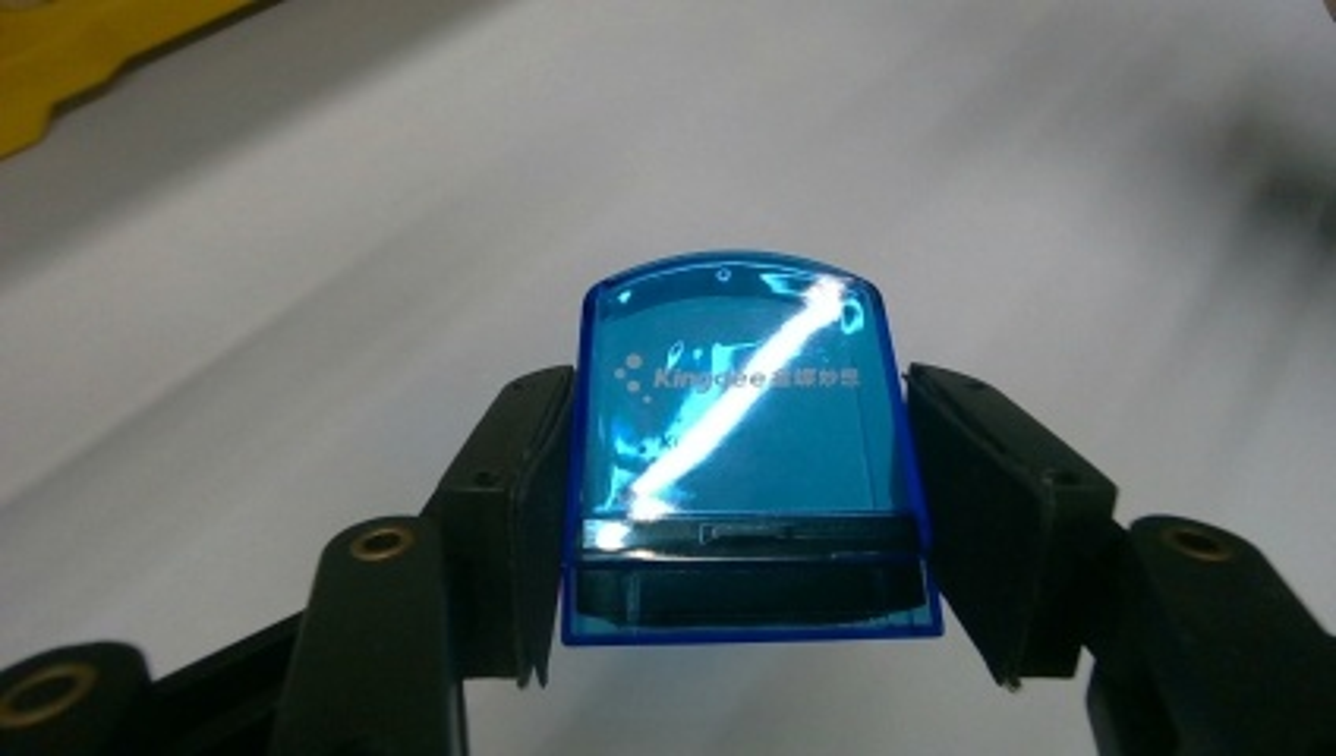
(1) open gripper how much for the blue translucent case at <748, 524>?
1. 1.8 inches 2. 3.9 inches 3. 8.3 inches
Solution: 1.
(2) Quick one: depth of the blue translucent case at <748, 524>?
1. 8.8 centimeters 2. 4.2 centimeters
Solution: 1.
